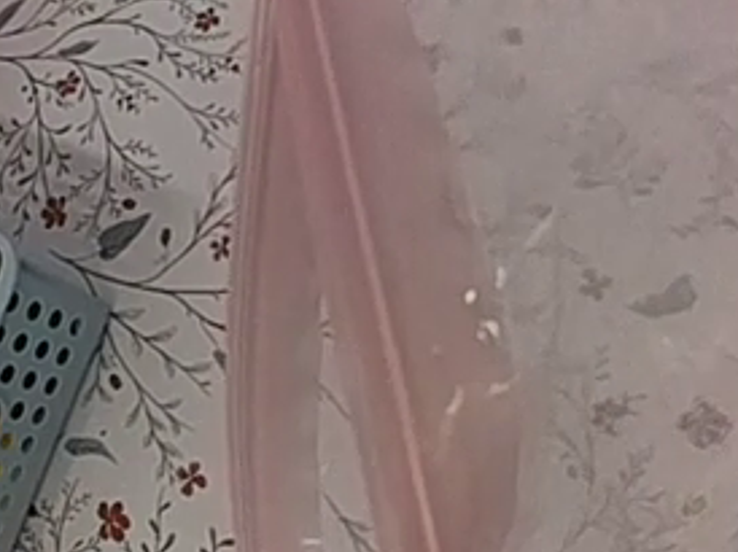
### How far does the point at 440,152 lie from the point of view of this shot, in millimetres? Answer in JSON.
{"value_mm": 375}

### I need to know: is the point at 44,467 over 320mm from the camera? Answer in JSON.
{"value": true}

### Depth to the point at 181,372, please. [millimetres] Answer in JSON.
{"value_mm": 401}

